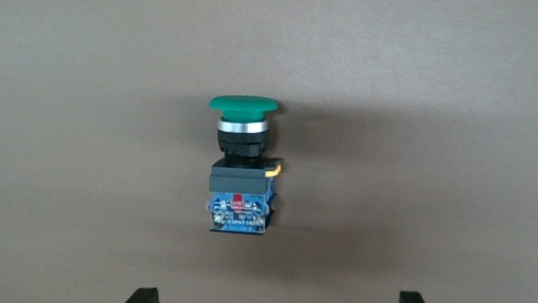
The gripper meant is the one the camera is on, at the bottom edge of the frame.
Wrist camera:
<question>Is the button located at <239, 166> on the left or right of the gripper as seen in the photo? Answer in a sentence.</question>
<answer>Horizontally, the button located at <239, 166> is offset from the gripper to the left.</answer>
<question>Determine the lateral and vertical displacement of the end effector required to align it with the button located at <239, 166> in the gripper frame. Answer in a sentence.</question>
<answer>The sideways and vertical offset from the gripper's axis to the button located at <239, 166> is 28 mm to the left and 43 mm up.</answer>
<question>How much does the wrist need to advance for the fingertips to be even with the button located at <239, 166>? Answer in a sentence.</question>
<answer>The approach-axis offset between the TCP and the button located at <239, 166> is 76 mm.</answer>
